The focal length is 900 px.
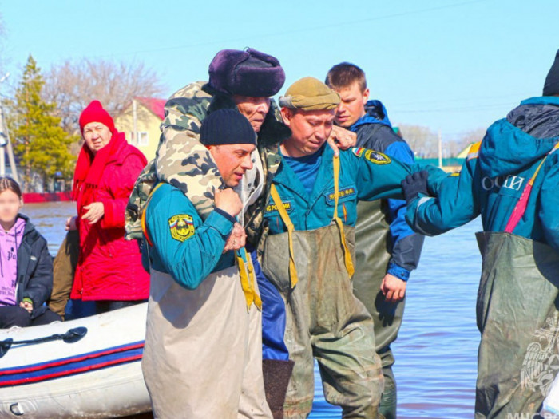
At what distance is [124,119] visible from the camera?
62.1m

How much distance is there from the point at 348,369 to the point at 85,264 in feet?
6.83

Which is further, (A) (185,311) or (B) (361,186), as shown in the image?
(B) (361,186)

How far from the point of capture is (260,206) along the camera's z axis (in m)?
3.95

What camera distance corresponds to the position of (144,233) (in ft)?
10.4

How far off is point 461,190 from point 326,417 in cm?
248

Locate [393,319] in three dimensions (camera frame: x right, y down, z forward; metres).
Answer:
(0.60, 0.58, 4.70)

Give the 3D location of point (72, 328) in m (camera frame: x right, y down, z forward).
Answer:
(-1.15, 0.66, 4.98)

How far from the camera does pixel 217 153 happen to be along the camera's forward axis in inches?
126

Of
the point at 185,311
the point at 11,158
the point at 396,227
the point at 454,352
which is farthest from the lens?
the point at 11,158

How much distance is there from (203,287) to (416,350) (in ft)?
15.0

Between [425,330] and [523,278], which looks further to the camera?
[425,330]

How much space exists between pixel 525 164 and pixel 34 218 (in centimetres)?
3016

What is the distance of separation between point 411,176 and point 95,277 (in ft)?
7.40

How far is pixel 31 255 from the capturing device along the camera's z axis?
18.7 feet

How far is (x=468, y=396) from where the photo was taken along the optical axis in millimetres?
5980

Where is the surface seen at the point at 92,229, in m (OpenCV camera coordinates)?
(-1.13, 0.12, 5.45)

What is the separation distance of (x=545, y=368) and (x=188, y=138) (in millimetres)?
1531

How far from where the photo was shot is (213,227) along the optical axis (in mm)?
3016

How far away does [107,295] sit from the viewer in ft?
17.7

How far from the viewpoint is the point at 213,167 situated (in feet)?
10.3

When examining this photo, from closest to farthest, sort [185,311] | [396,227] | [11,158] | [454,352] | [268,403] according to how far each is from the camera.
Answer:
1. [185,311]
2. [268,403]
3. [396,227]
4. [454,352]
5. [11,158]
